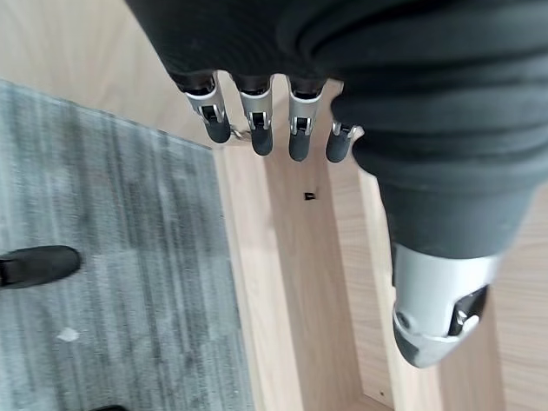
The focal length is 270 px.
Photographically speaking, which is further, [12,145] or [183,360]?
[183,360]

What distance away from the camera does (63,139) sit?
20.75 inches

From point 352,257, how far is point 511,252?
357mm

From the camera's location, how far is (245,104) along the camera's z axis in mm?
147

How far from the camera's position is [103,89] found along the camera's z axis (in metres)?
0.47

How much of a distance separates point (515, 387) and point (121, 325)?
0.78 m

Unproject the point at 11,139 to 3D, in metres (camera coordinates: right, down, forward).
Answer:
(-0.455, -0.114, 0.486)

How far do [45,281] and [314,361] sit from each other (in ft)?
2.02

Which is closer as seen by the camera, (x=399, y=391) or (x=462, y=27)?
(x=462, y=27)

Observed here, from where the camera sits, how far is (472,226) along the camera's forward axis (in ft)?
0.19

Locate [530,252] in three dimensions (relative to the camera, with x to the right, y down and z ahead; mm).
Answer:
(460, 84, 469)

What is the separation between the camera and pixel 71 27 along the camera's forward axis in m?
0.34

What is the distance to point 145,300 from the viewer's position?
1.849 ft

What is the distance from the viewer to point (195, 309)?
0.62 m

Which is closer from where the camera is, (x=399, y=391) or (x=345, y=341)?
(x=399, y=391)

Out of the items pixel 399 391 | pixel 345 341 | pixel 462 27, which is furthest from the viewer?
pixel 345 341

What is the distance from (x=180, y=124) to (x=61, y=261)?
33.2 cm

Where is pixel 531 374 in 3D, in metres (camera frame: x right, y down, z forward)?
(0.483, 0.315, 0.469)

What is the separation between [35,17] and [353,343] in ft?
3.04

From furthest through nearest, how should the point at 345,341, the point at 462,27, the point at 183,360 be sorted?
the point at 345,341 → the point at 183,360 → the point at 462,27

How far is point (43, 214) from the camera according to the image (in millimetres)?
495

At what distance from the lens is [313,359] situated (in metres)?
0.69

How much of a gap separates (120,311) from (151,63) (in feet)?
1.48
